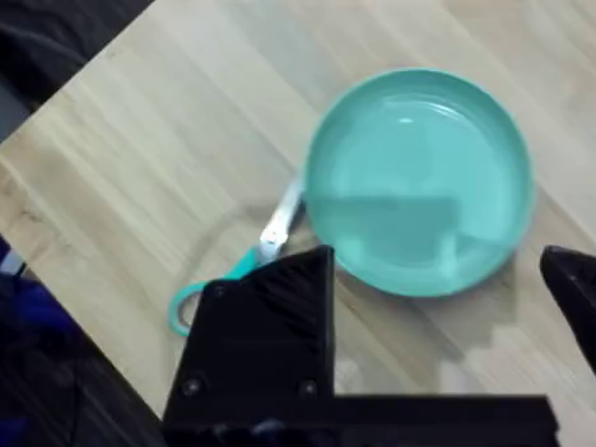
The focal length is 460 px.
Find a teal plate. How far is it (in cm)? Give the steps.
Location: (419, 178)
Edges: (314, 136), (525, 230)
Size in pixels = √((525 - 314)² + (230 - 136)²) = 231 px
True size ≈ 18.1 cm
Depth = focal length · true size / size in pixels = 460 · 18.1 / 231 = 36.0 cm
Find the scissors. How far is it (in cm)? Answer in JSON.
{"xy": [254, 255], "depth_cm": 38.5}
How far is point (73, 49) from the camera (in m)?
1.212
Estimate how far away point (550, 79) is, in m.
0.391
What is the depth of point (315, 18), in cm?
40.6
